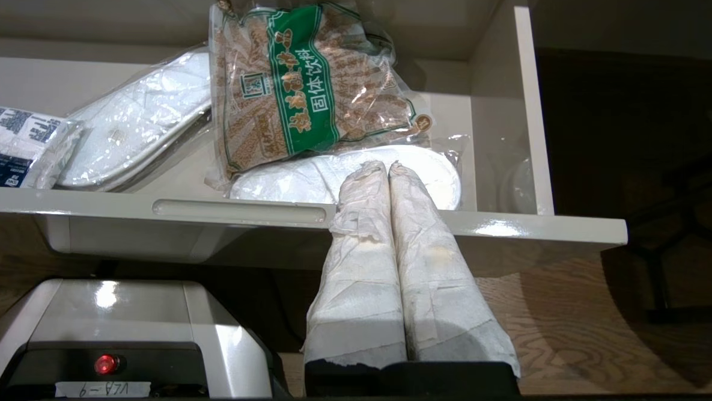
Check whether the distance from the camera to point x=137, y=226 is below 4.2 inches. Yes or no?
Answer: No
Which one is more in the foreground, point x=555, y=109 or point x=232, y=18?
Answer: Point x=232, y=18
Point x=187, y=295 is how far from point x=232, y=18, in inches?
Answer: 15.5 inches
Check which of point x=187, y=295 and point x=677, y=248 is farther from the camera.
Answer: Point x=677, y=248
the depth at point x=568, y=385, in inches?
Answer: 33.9 inches
